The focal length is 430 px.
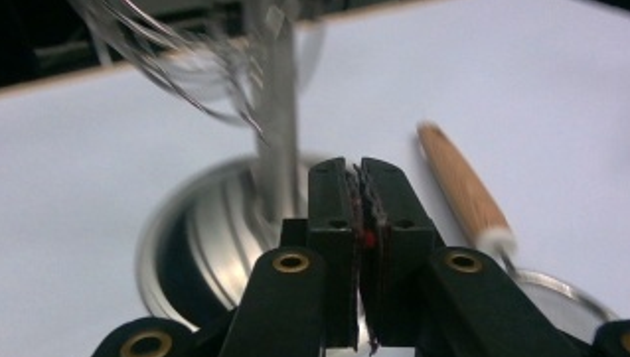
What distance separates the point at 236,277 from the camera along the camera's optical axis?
20.3 cm

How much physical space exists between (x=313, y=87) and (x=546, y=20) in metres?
0.301

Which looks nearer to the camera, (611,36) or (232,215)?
(232,215)

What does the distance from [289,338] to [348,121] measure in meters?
0.271

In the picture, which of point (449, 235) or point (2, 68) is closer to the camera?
point (449, 235)

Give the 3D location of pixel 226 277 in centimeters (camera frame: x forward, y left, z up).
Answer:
(20.3, 4.2, -4.7)

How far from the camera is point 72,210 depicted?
0.804 ft

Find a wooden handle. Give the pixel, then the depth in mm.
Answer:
[461,182], 235 mm

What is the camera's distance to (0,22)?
1326 mm

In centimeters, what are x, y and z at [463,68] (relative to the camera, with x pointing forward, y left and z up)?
(38.6, -13.3, 9.9)

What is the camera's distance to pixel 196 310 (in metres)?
0.190

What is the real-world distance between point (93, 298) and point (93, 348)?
26 mm

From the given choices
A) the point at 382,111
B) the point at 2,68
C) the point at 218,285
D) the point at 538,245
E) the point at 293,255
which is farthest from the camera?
the point at 2,68

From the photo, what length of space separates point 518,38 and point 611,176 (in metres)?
0.221

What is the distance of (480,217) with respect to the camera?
215mm

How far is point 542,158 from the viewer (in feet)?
0.929

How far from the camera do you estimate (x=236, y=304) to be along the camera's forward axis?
0.192 meters

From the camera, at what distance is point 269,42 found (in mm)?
155
